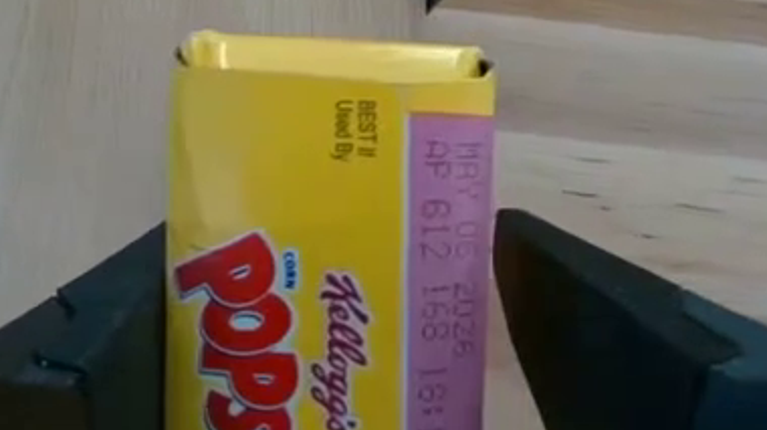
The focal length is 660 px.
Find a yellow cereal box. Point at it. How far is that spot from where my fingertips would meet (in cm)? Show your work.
Where the fingertips would meet: pixel (359, 238), depth ≈ 10.9 cm
Yellow cereal box: pixel (332, 348), depth ≈ 7.9 cm
Forward = object depth - fingertip depth = 7.9 - 10.9 = -3.0 cm
Right of the fingertips ≈ -0.6 cm
Down from the fingertips ≈ 0.8 cm
Distance = sqrt(forward^2 + right^2 + down^2) = sqrt((-3.0)^2 + (-0.6)^2 + 0.8^2) = 3.2 cm
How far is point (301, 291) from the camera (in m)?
0.08
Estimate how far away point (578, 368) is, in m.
0.08
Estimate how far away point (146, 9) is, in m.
0.21
